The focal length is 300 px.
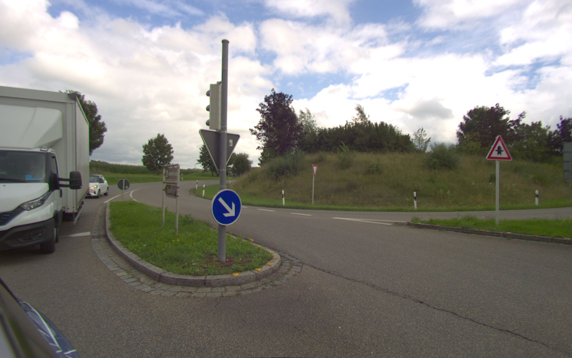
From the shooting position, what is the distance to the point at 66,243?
7.08 m

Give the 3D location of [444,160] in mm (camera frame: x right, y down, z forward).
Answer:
(14307, -1466, 26008)

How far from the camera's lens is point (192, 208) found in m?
16.4

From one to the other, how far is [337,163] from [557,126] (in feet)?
118

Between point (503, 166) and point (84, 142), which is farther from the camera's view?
point (503, 166)

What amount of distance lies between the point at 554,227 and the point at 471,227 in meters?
1.91

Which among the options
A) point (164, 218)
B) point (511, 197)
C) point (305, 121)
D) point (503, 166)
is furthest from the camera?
point (305, 121)

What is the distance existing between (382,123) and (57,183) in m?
34.8

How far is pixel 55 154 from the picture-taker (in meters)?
7.48

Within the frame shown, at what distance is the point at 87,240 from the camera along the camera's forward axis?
7450mm

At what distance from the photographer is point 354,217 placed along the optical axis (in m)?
13.6

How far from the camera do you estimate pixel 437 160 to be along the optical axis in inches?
980

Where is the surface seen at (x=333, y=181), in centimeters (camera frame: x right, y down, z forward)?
(425, 27, 2434)

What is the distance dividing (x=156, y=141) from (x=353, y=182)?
153ft

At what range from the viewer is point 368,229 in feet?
30.9

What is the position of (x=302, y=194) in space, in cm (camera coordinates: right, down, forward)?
(166, 125, 2372)

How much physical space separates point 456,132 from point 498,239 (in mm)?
45513

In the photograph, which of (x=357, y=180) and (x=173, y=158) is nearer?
(x=357, y=180)

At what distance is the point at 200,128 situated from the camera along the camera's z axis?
4948 mm

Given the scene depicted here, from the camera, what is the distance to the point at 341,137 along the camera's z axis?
36.7m

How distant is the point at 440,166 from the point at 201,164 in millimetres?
56399

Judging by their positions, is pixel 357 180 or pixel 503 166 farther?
pixel 503 166

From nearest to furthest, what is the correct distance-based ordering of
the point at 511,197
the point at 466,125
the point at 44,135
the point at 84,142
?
the point at 44,135
the point at 84,142
the point at 511,197
the point at 466,125
